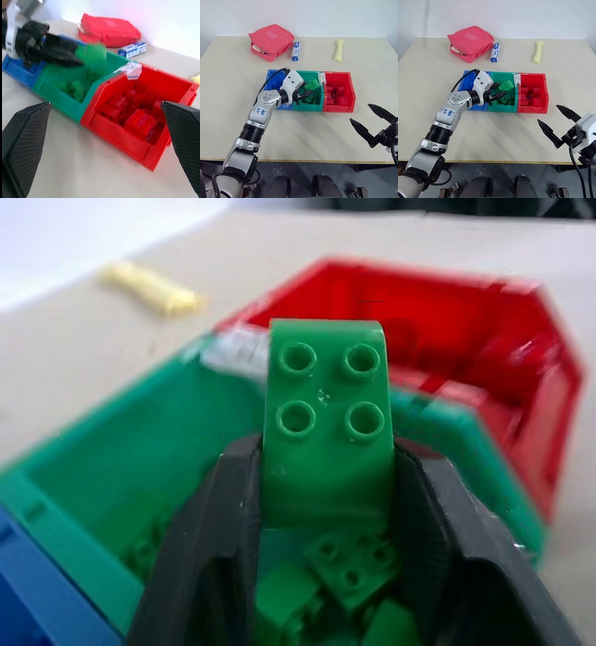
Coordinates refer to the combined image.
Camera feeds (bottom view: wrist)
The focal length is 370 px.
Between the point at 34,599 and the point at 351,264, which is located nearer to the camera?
the point at 34,599

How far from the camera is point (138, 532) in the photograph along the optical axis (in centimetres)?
15.8

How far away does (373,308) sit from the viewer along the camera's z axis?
259 millimetres

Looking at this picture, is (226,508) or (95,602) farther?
(95,602)

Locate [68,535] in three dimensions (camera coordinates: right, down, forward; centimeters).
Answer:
(-7.6, 3.7, 12.0)

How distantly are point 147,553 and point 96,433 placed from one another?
0.183 ft

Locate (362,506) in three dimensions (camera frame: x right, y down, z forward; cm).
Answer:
(1.5, 1.9, 8.3)

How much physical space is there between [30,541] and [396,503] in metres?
0.120

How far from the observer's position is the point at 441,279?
22.7 cm

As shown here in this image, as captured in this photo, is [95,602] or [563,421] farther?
[563,421]

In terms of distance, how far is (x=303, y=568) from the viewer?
0.153 metres

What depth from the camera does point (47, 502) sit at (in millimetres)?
130

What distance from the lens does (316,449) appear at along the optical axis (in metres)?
0.084

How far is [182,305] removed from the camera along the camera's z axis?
1.358 feet

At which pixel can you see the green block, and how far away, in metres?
(324, 431), 0.085 metres

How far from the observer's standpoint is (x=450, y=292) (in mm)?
224

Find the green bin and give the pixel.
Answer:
(84, 477)

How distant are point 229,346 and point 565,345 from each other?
183 millimetres

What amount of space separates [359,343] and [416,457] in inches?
1.30
